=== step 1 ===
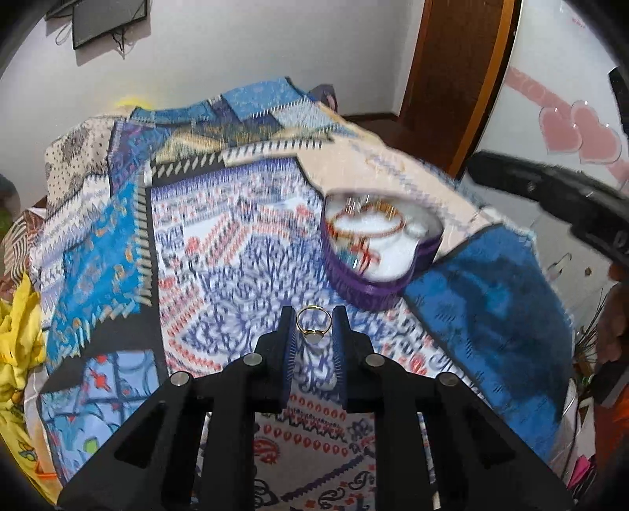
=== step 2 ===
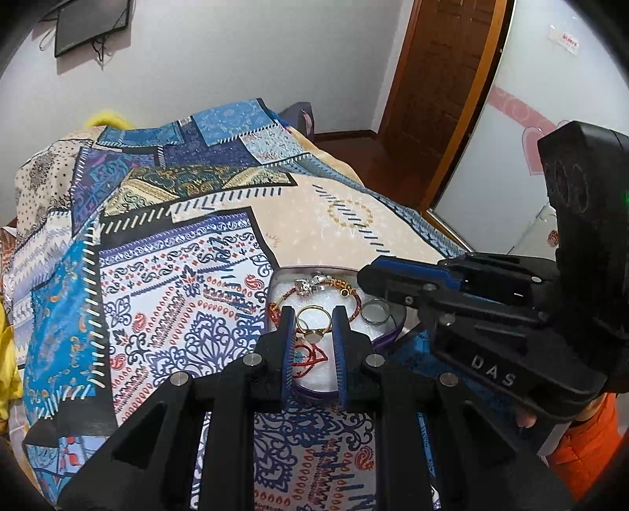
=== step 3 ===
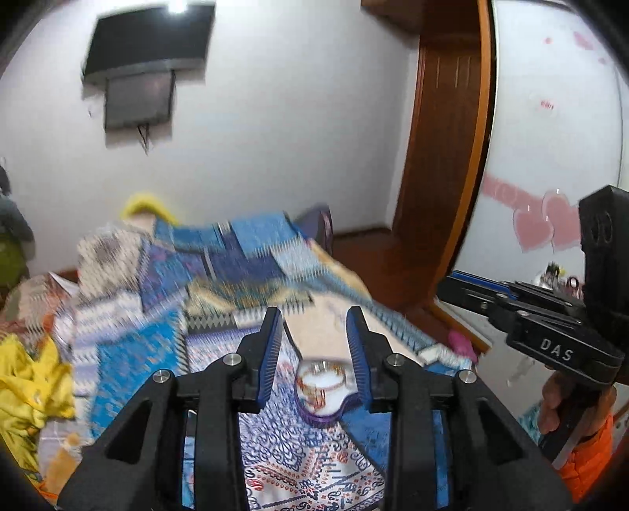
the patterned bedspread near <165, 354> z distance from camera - 28 cm
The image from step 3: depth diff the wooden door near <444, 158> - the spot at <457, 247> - 50 cm
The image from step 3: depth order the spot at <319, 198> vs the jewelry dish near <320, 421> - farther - the spot at <319, 198>
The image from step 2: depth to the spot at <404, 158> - 183 cm
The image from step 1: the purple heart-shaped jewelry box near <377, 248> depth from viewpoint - 17 cm
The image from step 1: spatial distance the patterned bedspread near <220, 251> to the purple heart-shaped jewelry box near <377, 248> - 12 cm
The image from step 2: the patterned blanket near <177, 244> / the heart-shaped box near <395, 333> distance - 20 cm
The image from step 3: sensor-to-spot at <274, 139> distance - 139 cm
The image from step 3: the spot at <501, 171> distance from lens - 84 cm
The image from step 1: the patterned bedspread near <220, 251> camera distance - 19 cm
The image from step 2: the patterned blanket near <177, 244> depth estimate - 20 cm
